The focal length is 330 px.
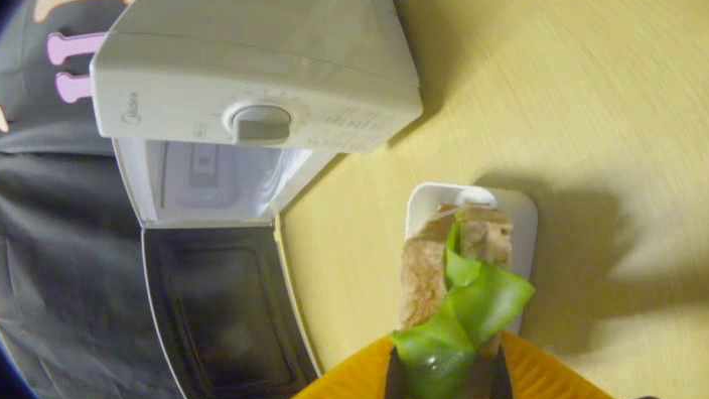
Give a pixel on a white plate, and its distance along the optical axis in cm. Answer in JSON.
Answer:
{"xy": [522, 219], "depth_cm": 16.5}

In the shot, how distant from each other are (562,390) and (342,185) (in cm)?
33.8

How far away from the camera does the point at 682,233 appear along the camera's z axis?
3.77 inches

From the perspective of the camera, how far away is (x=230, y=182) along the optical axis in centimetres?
57.0

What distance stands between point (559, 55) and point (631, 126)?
2.86 inches

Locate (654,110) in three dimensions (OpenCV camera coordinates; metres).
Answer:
(0.150, -0.056, 0.107)

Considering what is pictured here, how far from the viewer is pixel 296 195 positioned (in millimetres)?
519

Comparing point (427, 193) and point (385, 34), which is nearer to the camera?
point (427, 193)

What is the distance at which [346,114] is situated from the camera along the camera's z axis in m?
0.227

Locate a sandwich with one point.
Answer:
(426, 279)

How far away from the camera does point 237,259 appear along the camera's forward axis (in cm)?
52.0

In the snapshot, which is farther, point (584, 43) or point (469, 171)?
point (469, 171)

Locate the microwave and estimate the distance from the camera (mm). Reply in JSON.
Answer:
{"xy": [250, 41], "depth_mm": 170}

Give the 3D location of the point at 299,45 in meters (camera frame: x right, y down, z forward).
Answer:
(-0.042, -0.112, 0.190)

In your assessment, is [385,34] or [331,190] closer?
[385,34]

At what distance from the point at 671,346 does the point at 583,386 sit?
94 millimetres

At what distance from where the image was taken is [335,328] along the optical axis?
1.369 feet

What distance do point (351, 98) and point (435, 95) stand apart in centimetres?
8.5

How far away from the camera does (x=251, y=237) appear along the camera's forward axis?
1.798ft

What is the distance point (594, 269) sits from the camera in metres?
0.140
